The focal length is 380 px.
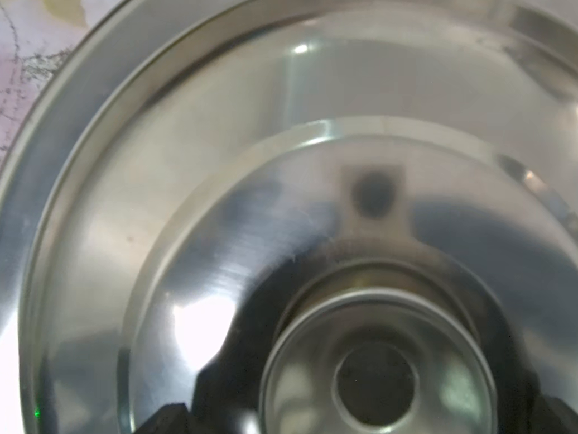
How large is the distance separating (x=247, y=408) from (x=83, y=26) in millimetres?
124

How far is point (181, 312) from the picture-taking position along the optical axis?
4.46 inches

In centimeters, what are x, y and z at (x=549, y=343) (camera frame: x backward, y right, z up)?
(-9.3, 7.2, -3.3)

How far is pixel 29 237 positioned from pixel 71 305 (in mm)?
25

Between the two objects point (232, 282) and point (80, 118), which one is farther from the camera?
point (80, 118)

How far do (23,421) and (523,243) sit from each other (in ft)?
0.513

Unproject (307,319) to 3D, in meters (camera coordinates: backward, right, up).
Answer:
(-0.091, 0.005, -0.023)

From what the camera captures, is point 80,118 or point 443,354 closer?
point 443,354

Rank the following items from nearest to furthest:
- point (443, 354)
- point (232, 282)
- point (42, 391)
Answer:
point (443, 354) < point (232, 282) < point (42, 391)

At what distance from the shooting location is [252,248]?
0.356ft

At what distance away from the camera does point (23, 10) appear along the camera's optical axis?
0.141 meters

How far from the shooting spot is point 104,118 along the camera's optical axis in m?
0.131

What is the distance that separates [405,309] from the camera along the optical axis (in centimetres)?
8.9

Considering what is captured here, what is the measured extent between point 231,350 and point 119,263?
0.139ft

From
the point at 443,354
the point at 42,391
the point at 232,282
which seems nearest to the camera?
the point at 443,354

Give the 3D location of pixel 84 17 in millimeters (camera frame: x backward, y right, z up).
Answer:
(-136, -65, 61)

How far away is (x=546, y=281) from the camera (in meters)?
0.093

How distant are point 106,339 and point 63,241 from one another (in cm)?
3.2

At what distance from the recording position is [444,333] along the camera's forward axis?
0.087 metres

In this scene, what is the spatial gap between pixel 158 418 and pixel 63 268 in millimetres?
58

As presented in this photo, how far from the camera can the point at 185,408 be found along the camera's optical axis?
104mm

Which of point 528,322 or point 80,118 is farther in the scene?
point 80,118

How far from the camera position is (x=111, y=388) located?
12.2 centimetres
